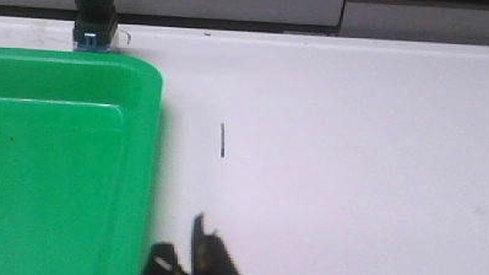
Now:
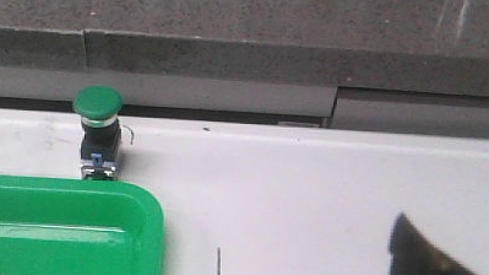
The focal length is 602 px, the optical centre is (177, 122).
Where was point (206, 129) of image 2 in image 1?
[207, 35]
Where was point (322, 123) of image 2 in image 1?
[331, 32]
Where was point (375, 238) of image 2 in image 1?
[392, 119]
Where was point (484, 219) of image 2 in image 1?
out of view
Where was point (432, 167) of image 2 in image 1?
[449, 65]
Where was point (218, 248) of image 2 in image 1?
[222, 124]
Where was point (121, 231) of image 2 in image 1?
[116, 106]
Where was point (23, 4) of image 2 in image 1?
out of view
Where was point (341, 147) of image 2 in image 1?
[351, 49]
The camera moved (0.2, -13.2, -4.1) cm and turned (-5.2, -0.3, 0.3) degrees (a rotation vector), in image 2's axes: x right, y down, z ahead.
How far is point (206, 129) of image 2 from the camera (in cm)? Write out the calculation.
Match in image 1: (207, 35)
Lens distortion: small
Without the rotation = (207, 35) rotated by (5.2, 0.3, -0.3) degrees = (210, -22)
Shift in y = -22 - 129 = -151 px
Pixels from centre = -22 - 122 = -144 px
Depth = (focal length * move down - pixels from centre * move ahead) / shift = (602 * (-13.2) - (-144) * (-4.1)) / (-151) = (-7946.4 - 590.4) / (-151) = -8536.8 / (-151) = 56.5 cm
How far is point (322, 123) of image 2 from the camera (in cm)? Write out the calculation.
Match in image 1: (331, 32)
Lens distortion: small
Without the rotation = (331, 32) rotated by (5.2, 0.3, -0.3) degrees = (337, -26)
Shift in y = -26 - 123 = -149 px
Pixels from centre = -26 - 122 = -148 px
Depth = (focal length * move down - pixels from centre * move ahead) / shift = (602 * (-13.2) - (-148) * (-4.1)) / (-149) = (-7946.4 - 606.8) / (-149) = -8553.2 / (-149) = 57.4 cm
